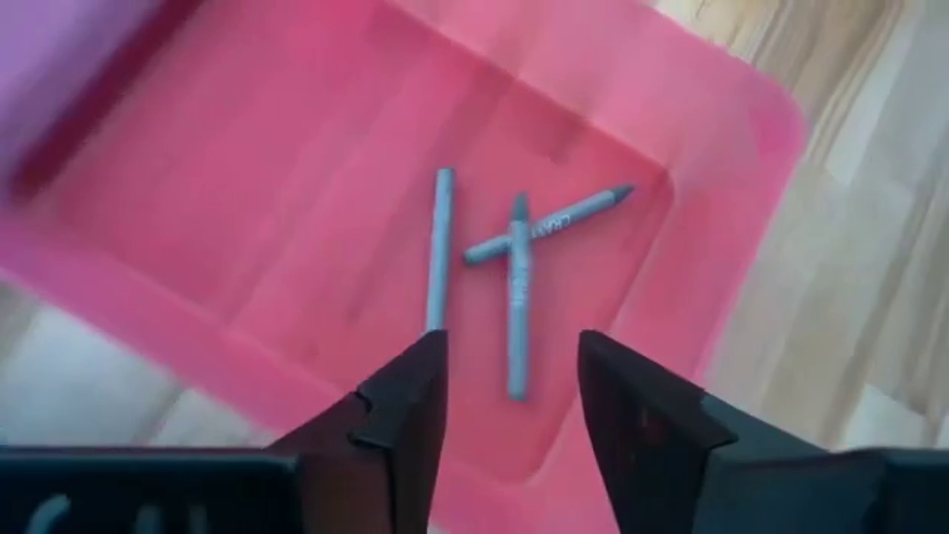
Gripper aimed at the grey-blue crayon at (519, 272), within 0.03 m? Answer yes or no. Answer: yes
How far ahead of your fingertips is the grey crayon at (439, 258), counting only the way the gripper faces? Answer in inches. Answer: For the fingertips to be even with the grey crayon at (439, 258), the arm must advance 4.2 in.
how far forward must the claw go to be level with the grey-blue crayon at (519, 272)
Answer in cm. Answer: Along the gripper's pointing direction, the grey-blue crayon at (519, 272) lies ahead of the fingertips by 10.5 cm.
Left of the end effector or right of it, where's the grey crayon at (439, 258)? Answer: From the hand's current position, the grey crayon at (439, 258) is to the left.
